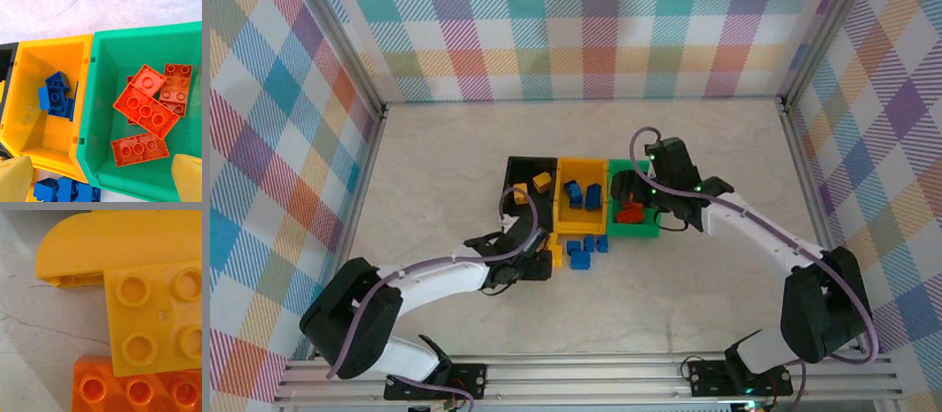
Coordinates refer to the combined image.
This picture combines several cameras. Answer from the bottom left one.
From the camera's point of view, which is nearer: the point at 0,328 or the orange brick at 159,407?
orange brick at 159,407

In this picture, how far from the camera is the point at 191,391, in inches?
3.5

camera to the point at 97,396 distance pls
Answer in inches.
3.5

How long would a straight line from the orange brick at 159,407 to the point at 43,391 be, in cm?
5.1

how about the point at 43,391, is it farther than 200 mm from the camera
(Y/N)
N

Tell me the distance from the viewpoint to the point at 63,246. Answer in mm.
81

